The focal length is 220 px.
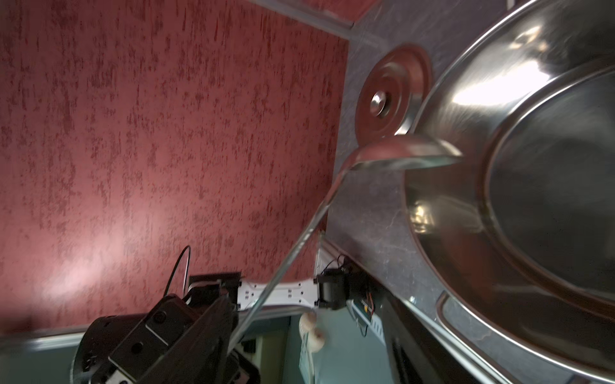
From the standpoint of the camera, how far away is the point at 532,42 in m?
0.210

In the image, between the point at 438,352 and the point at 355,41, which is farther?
the point at 355,41

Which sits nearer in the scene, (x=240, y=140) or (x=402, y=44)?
(x=402, y=44)

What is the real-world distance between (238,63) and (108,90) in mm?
368

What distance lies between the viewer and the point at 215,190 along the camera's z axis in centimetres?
73.0

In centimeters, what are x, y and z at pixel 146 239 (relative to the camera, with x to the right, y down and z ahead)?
(-49.9, 14.9, 68.1)

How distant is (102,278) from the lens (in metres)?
0.657

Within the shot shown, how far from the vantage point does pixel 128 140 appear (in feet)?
2.058

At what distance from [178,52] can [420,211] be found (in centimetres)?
75.0

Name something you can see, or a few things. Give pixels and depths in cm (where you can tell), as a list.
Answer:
- flat steel lid (392, 96): 52.9 cm
- spoon (409, 153)

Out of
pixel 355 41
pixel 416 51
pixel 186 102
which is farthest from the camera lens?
pixel 355 41

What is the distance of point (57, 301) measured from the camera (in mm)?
627

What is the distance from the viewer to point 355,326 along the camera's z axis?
0.614 metres

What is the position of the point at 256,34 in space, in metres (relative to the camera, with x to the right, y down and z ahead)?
(-0.157, -0.470, 0.704)

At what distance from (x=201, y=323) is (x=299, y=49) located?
846 millimetres

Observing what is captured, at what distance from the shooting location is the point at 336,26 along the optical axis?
77.1cm

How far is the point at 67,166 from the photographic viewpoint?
588 mm

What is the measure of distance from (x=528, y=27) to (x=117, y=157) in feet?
2.831
